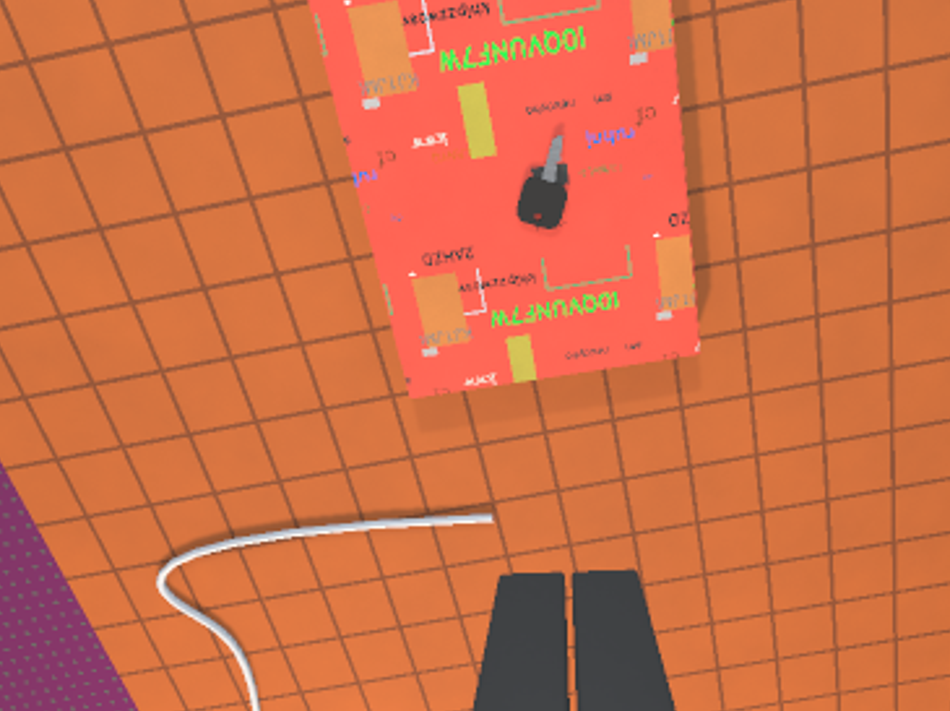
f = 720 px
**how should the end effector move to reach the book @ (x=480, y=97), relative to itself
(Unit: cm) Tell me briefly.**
3.6 cm left, 5.1 cm up and 29.7 cm forward, gripper frame.

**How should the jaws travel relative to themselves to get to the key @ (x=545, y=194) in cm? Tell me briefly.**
Travel 0.5 cm left, 0.5 cm up and 29.3 cm forward.

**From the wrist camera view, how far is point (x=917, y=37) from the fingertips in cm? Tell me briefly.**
I estimate 37.9 cm.

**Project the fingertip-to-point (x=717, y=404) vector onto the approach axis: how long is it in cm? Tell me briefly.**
31.7 cm ahead.

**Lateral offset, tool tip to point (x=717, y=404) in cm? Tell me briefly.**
9.9 cm right, more or less.

